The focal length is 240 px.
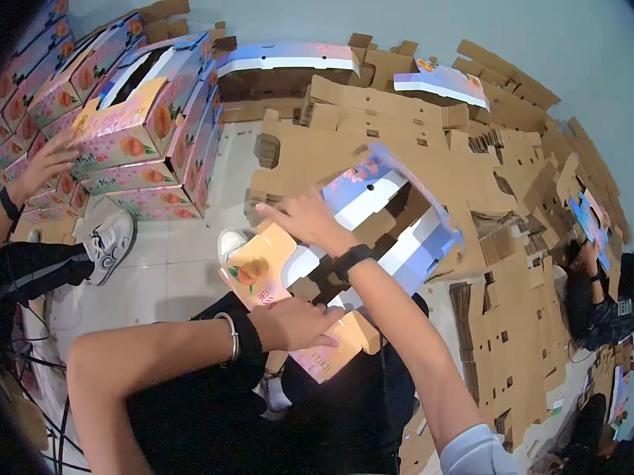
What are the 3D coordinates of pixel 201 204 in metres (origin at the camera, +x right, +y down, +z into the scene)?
(-0.319, -0.089, 0.610)

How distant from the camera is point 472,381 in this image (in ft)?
1.681

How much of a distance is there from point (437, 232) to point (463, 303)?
0.305 metres

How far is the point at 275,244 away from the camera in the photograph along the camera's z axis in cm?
37.4

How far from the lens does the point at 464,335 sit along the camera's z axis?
567 mm

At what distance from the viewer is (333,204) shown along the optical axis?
42.6cm

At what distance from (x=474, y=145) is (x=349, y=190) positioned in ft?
2.908

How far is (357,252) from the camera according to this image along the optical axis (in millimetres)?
318

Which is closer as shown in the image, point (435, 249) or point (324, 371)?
point (324, 371)

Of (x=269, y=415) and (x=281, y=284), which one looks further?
(x=269, y=415)

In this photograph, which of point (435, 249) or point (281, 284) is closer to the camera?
point (281, 284)

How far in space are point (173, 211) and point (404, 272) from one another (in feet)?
1.904

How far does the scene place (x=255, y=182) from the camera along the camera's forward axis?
0.548 meters

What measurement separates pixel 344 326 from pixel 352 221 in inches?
7.10

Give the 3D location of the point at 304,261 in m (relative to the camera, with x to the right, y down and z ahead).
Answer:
(-0.020, 0.038, 0.389)

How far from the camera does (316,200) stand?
0.391 meters

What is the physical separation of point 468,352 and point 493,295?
20.4 cm

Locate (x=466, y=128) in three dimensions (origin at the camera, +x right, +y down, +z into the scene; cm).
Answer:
(51.1, -37.9, 66.3)

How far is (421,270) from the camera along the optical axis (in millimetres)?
423

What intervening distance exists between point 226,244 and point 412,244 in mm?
419

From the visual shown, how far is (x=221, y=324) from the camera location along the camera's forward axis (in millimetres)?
224
